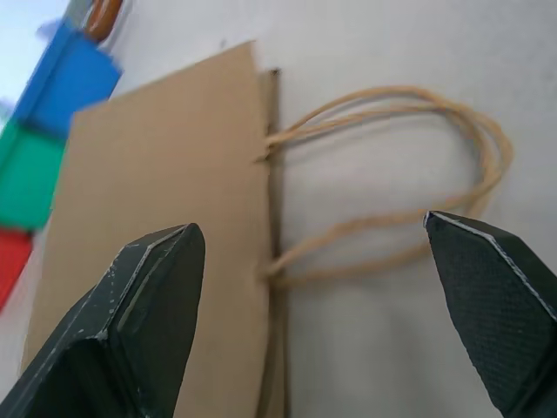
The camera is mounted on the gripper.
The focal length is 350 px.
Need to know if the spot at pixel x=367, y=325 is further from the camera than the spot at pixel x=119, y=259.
Yep
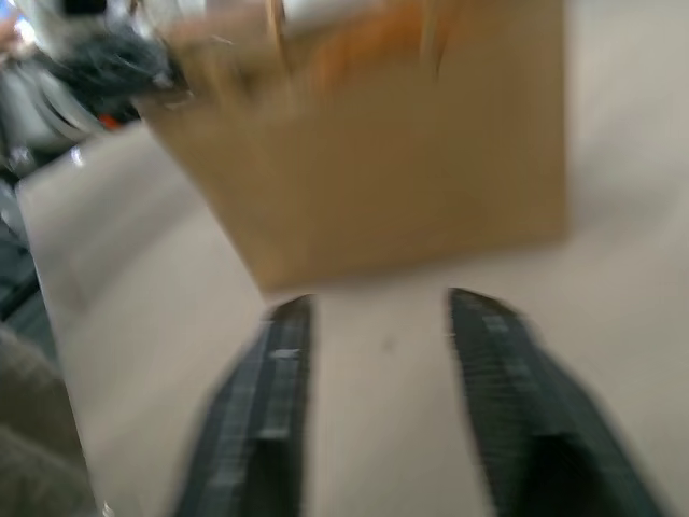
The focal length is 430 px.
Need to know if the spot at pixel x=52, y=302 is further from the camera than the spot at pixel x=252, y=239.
Yep
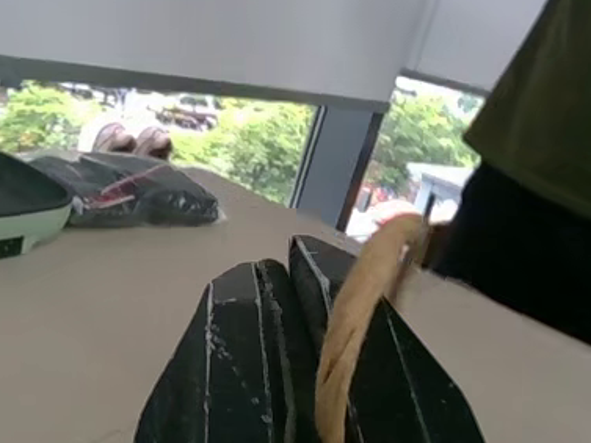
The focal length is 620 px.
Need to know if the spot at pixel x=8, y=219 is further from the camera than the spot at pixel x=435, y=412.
Yep
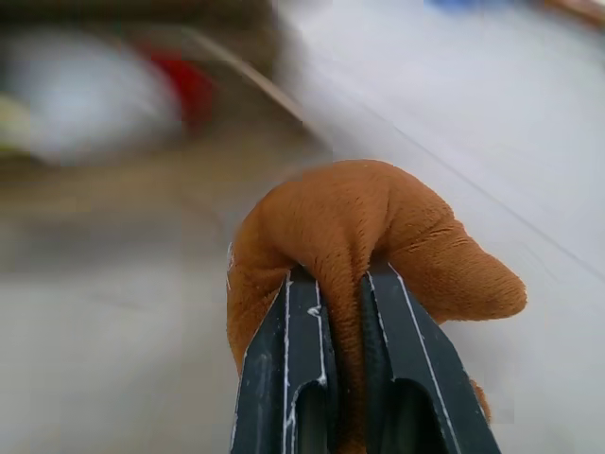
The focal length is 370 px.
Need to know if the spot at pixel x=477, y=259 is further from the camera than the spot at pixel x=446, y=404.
Yep
